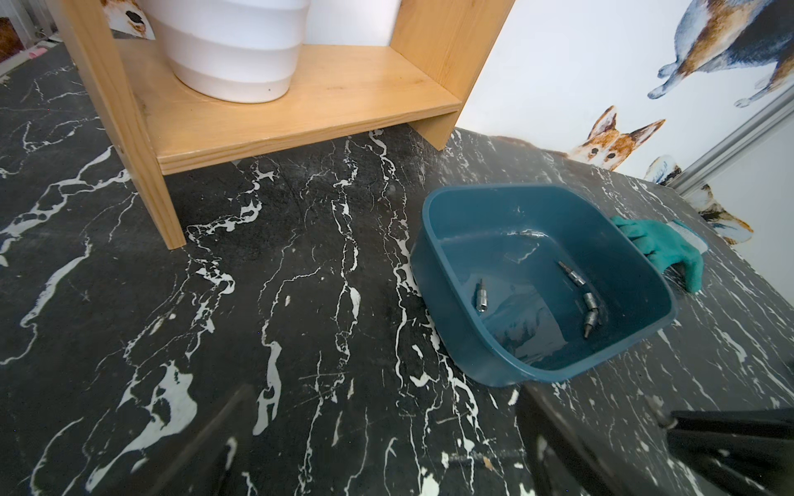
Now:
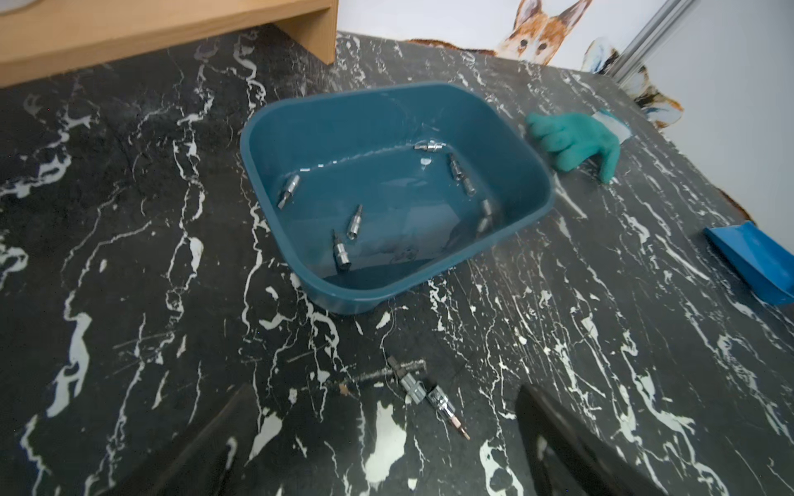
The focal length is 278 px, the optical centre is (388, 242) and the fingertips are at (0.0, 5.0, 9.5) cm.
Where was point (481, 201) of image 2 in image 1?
[585, 294]
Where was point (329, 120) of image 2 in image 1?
[469, 204]
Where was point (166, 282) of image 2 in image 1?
[335, 325]
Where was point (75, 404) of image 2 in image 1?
[272, 427]
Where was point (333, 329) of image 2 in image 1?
[471, 397]
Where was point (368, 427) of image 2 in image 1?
out of view
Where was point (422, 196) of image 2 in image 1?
[532, 279]
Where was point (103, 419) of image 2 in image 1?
[294, 448]
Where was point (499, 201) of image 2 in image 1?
[603, 297]
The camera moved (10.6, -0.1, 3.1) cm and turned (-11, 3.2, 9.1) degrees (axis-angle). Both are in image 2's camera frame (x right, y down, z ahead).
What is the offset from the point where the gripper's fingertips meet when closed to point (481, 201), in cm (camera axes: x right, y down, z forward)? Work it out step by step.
Same point in image 1: (585, 294)
Lens distortion: small
Without the rotation = (585, 294) rotated by (11, -3.2, -9.1) degrees = (563, 210)
Shift in x = 563 - 481 = 82 px
Pixels from centre = 563 - 388 = 175 px
Depth = (focal length * move right - pixels from centre * move ahead) / shift = (278 * 10.6 - 175 * 3.1) / 82 = (2946.8 - 542.5) / 82 = 2404.3 / 82 = 29.3 cm
Right of the camera ~ 9.9 cm
Down from the camera ~ -4.0 cm
Offset = (right, down, depth) - fingertips = (9.9, -4.0, 29.3) - (0.0, 5.0, 9.5) = (9.9, -9.0, 19.8) cm
Would the fingertips close on that exact spot? no
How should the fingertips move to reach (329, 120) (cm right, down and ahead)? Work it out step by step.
Same point in image 1: (469, 204)
Lens distortion: small
Without the rotation = (469, 204) rotated by (11, -3.2, -9.1) degrees = (444, 137)
Shift in x = 444 - 329 = 115 px
Pixels from centre = 444 - 388 = 56 px
Depth = (focal length * move right - pixels from centre * move ahead) / shift = (278 * 10.6 - 56 * 3.1) / 115 = (2946.8 - 173.6) / 115 = 2773.2 / 115 = 24.1 cm
Right of the camera ~ -5.1 cm
Down from the camera ~ -10.0 cm
Offset = (right, down, depth) - fingertips = (-5.1, -10.0, 24.1) - (0.0, 5.0, 9.5) = (-5.1, -15.0, 14.6) cm
Would the fingertips close on that exact spot? no
